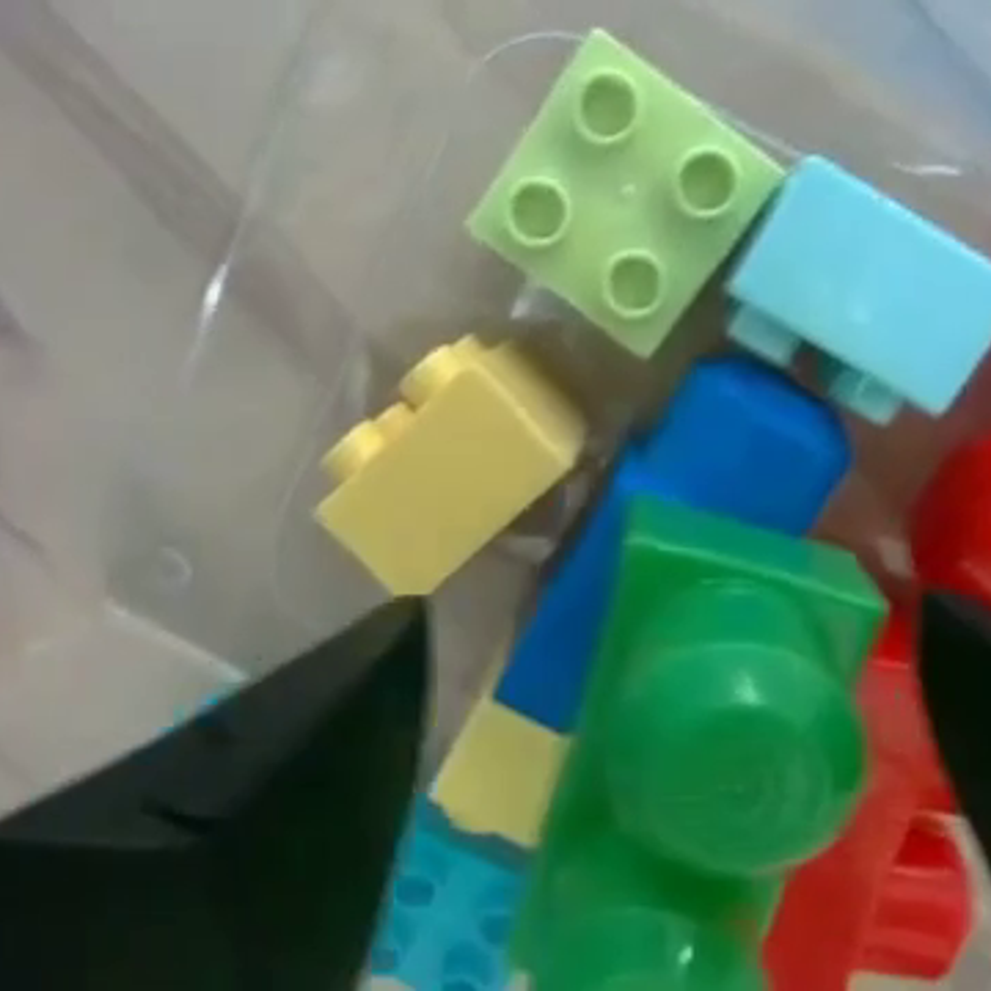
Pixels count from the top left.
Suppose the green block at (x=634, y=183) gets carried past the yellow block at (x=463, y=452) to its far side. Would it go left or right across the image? left
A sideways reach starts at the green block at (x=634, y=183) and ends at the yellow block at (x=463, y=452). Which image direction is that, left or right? left
